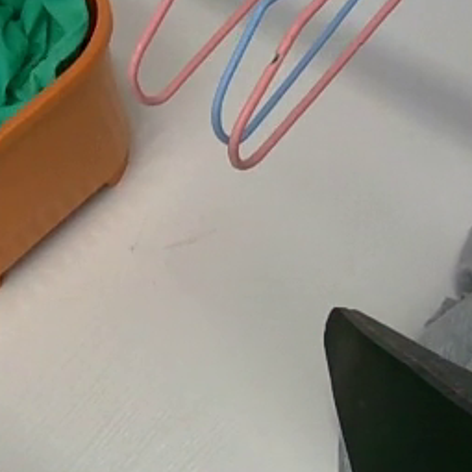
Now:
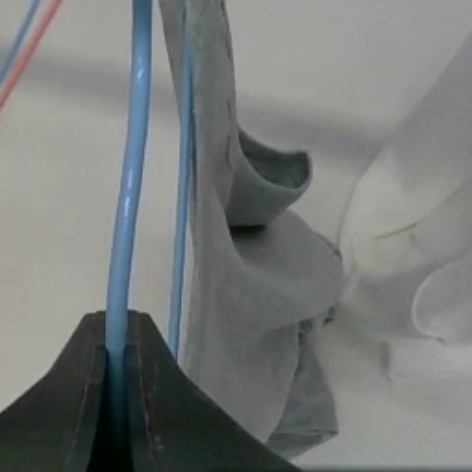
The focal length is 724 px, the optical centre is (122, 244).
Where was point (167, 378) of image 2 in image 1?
on the gripper
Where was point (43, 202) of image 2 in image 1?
[259, 179]
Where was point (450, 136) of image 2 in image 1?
out of view
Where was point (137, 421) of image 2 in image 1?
on the gripper
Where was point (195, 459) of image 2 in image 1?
on the gripper
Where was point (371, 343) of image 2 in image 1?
out of view
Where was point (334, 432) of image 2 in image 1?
out of view
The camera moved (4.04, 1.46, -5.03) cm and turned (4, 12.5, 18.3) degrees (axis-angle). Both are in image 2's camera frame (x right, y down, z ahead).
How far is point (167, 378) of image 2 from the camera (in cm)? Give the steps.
Same point in image 1: it moves with the camera, so can't triangulate
Estimated depth ≈ 10.4 cm
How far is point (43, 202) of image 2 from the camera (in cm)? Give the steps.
Same point in image 1: (259, 179)
Lens distortion: small
Corrected for the turn = (259, 179) rotated by (-4, -12.5, -18.3) degrees = (83, 216)
Disparity in x = 83 − 43 = 40 px
Pixels from centre = 83 − 122 = -39 px
Depth = (focal length × move right − pixels from centre × move ahead) ÷ disparity = (724 × 4.04 − (-39) × (-5.03)) ÷ 40 = (2924.96 − 196.17) ÷ 40 = 2728.79 ÷ 40 = 68.2 cm
